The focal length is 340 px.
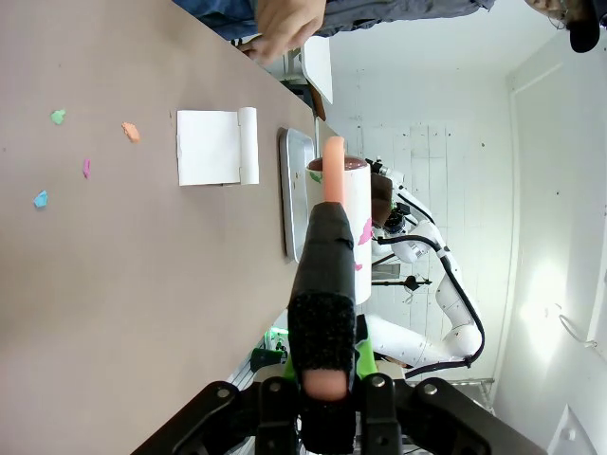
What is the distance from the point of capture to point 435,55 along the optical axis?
9.980 ft

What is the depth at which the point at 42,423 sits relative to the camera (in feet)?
0.654

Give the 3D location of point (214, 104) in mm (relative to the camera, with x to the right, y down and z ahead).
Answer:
(-144, -209, 524)

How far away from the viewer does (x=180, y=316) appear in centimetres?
43.2

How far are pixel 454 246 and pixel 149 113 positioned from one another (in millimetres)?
3791

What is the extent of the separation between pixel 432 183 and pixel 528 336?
6.442 ft

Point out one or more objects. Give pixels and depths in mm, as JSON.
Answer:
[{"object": "pink-handled white lint roller", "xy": [358, 201], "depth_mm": 202}]

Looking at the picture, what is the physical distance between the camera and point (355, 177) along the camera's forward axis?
0.651 ft

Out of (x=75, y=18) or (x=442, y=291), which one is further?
(x=442, y=291)

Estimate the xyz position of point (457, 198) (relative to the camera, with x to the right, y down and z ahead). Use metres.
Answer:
(1.720, -0.384, 3.573)

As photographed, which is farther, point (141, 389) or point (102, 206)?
point (141, 389)

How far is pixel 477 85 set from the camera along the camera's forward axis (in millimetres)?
3345

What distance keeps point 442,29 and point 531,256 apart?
235.2cm

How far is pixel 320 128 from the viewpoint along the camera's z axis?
2.164 m

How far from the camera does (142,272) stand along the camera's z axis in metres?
0.363

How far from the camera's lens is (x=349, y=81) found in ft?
12.226

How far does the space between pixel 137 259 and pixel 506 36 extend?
3.314 m

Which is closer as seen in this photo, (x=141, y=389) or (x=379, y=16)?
(x=141, y=389)
